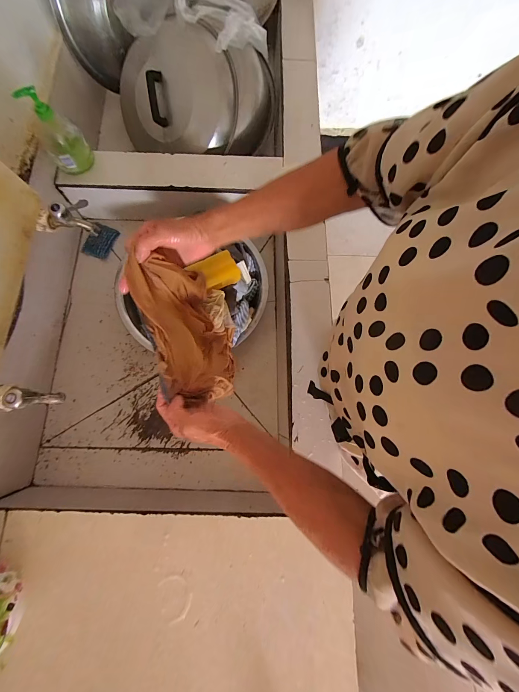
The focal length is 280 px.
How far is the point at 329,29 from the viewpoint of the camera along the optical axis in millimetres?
1017

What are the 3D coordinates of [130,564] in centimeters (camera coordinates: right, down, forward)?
(-22.6, 37.6, 50.9)

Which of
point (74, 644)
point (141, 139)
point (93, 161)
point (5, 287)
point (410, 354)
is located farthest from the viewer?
point (141, 139)

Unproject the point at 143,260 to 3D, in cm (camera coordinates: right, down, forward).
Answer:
(-15.8, -11.7, 37.1)

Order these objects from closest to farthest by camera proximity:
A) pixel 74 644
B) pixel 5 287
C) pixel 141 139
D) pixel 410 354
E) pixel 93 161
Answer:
pixel 410 354 < pixel 5 287 < pixel 74 644 < pixel 93 161 < pixel 141 139

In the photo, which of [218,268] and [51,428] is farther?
[51,428]

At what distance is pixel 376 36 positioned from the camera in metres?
1.072

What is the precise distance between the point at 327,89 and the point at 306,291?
3.962 ft

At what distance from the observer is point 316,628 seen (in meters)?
0.495

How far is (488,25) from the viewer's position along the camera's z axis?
3.728ft

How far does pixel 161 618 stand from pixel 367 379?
0.556 metres

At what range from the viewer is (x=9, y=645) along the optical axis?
1.401 ft

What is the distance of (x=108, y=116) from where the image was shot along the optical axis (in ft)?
2.633

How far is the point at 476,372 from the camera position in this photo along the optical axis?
0.169 metres

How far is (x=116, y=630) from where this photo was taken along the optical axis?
49.8cm

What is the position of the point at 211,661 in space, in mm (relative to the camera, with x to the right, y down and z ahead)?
(-82, 516, 500)

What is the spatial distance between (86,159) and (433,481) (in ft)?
2.773

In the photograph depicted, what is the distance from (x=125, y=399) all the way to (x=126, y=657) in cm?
44.0

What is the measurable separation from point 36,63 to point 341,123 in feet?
4.296

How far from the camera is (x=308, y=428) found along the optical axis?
0.575 meters

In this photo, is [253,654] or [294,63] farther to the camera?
[294,63]

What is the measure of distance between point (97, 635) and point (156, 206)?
874mm

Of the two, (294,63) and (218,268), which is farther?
(294,63)
